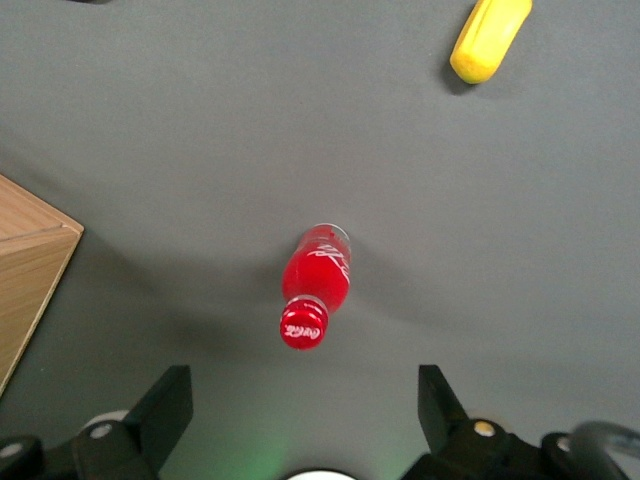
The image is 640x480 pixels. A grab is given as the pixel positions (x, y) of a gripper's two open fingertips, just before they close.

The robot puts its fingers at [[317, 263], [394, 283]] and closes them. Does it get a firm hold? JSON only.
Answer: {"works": false, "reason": "misses"}

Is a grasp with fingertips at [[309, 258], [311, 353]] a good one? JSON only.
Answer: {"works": true}

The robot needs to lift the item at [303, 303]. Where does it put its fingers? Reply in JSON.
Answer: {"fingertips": [[270, 298], [344, 316]]}

